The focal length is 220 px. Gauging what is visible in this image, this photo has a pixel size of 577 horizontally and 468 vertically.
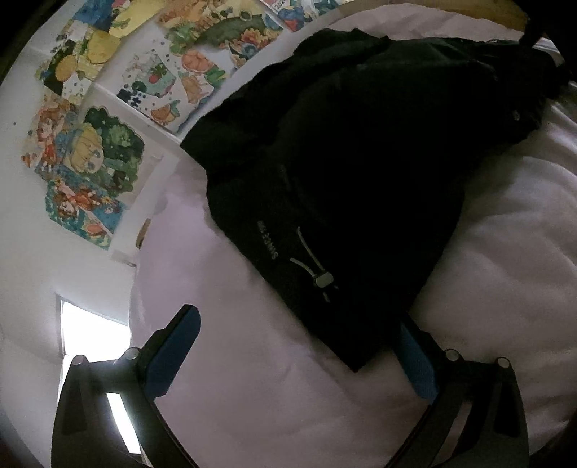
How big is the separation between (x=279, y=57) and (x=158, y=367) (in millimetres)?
818

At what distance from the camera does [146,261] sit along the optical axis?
34.9 centimetres

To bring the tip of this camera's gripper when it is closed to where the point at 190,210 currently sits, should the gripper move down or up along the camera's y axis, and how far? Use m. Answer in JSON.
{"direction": "up", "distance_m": 0.088}

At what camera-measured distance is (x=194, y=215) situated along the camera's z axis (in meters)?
0.322

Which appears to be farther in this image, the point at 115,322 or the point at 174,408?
the point at 115,322

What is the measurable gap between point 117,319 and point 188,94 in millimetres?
1117

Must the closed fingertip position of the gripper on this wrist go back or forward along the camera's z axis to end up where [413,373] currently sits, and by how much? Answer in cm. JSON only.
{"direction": "back", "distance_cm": 6.2}

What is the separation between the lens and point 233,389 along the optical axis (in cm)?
13.2

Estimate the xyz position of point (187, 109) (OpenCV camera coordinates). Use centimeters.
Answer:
(-31.2, -40.9, 53.5)

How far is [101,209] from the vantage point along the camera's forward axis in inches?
22.49

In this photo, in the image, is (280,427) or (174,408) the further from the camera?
(174,408)

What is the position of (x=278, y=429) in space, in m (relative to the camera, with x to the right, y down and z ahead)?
(-0.007, 0.119, 0.102)

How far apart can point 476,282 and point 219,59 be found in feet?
2.554

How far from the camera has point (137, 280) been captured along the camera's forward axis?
1.151ft

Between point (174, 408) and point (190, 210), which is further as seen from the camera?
point (190, 210)

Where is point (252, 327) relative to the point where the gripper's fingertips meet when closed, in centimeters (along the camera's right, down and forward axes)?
(-2.7, 3.0, 2.8)

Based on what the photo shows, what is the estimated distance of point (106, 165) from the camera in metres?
0.504

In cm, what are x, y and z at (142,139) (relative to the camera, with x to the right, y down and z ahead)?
(-46.0, -32.7, 52.4)

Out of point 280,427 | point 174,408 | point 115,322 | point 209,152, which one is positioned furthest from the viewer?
point 115,322

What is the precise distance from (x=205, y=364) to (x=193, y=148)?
442 millimetres

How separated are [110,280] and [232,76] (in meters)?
0.956

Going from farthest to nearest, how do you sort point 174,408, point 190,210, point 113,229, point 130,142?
point 113,229, point 130,142, point 190,210, point 174,408

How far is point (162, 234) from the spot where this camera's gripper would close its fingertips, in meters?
0.308

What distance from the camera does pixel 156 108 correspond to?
1.603ft

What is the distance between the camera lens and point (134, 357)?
0.060 m

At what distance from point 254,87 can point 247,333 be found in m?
0.475

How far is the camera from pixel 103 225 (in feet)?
1.978
